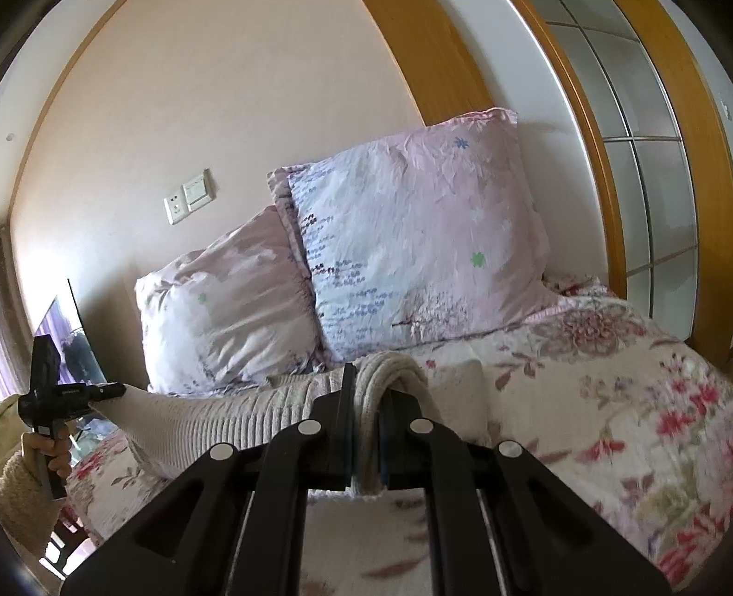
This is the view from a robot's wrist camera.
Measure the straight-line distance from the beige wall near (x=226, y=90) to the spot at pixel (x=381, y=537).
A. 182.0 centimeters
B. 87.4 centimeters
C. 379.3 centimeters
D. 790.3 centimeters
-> B.
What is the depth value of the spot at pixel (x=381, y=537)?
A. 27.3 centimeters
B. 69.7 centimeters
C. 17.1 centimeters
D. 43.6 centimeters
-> C.
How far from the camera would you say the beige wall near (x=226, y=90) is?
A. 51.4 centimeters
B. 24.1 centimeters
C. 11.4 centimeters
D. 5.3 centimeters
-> A.
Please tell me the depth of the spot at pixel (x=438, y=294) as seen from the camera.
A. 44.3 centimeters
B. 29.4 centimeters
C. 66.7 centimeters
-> A.
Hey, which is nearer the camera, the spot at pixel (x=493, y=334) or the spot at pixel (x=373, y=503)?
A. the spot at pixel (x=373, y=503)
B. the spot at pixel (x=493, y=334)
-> A.
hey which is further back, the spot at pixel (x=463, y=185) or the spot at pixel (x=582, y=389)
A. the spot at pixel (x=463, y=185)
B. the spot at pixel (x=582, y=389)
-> A.
